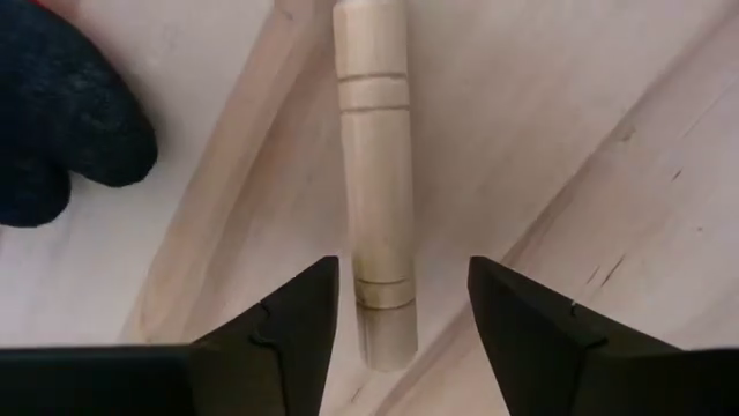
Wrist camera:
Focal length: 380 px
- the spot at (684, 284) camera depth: 5 inches
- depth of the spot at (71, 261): 5 inches
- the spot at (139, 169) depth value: 4 inches
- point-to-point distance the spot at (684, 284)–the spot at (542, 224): 2 inches
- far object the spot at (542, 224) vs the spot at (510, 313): the spot at (542, 224)
